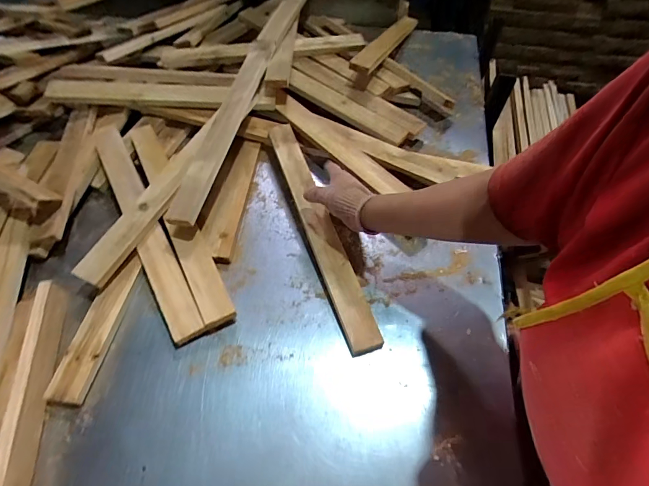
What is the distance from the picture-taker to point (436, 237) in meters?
0.522

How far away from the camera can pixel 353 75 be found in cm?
92.1

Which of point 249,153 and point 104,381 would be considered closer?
point 104,381

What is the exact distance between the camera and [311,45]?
1.019m

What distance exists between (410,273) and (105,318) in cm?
51.9

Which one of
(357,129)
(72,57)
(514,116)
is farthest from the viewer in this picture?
(514,116)

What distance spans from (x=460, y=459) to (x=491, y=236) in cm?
29.8

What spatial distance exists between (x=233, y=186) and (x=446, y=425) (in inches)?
22.85

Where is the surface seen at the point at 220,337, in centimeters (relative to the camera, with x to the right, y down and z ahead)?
(-16.7, 15.2, 58.9)

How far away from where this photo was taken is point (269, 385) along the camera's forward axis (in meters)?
0.546

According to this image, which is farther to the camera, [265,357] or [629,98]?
[265,357]

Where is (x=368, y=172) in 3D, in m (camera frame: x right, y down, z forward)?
(0.089, -0.143, 0.748)

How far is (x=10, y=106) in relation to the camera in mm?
797

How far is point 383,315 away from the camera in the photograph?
0.617 m

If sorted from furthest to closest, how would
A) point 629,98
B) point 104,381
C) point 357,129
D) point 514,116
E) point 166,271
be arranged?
point 514,116
point 357,129
point 166,271
point 104,381
point 629,98

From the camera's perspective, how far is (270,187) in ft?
2.576

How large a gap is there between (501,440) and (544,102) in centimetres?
114.8

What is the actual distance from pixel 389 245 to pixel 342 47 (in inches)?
24.97

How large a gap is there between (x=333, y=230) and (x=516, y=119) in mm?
794

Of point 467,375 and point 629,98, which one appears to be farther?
point 467,375

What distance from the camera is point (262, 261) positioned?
682 millimetres

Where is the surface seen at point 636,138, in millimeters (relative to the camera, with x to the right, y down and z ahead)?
(186, -63, 219)

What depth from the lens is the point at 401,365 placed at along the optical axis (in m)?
0.570
